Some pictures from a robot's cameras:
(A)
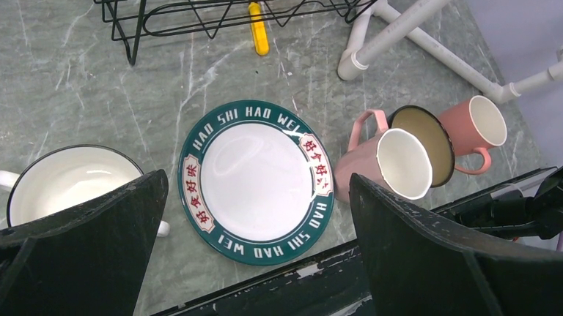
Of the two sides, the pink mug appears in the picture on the right.
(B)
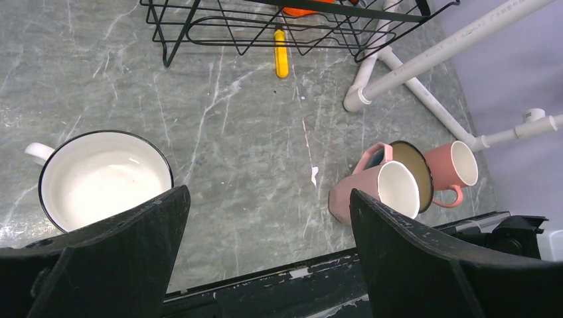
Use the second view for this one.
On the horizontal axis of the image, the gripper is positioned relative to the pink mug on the left.
